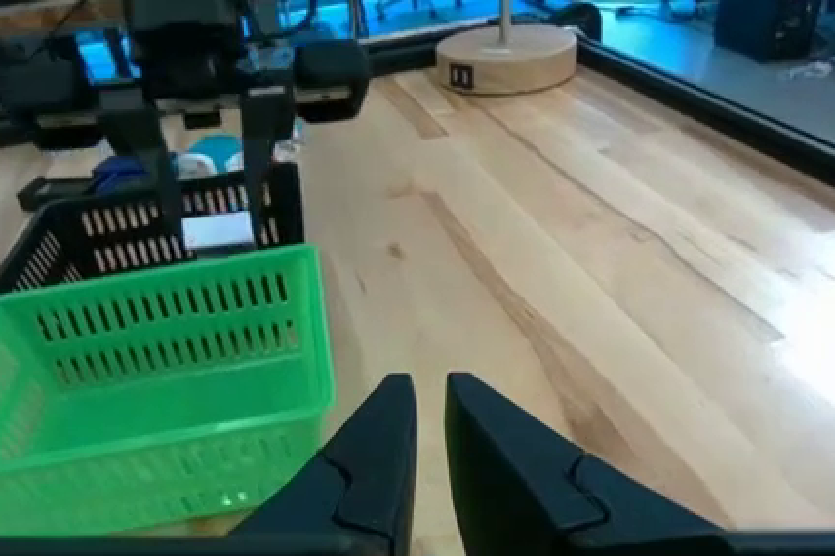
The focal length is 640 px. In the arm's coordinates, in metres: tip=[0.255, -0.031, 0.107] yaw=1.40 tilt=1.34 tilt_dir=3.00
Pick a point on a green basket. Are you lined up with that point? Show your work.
Green basket: at (125, 404)
Going straight down, the gripper lands: below the image
Error right in the image ~ -0.152 m
Error up in the image ~ 0.145 m
Image right, in the arm's axes = (cos(yaw), sin(yaw)) = (cos(1.40), sin(1.40)) = (0.170, 0.985)
Image up, in the arm's axes = (-sin(yaw), cos(yaw)) = (-0.985, 0.170)
Move = error right * image right + error up * image up = -0.152 * (0.170, 0.985) + 0.145 * (-0.985, 0.170) = (-0.169, -0.125) m
Goal = tip + move = (0.255, -0.031) + (-0.169, -0.125) = (0.086, -0.156) m
Length of the move = sqrt((-0.169)**2 + (-0.125)**2) = 0.210 m
Lined up (within 0.02 m)? 0.210 >= 0.02, so no
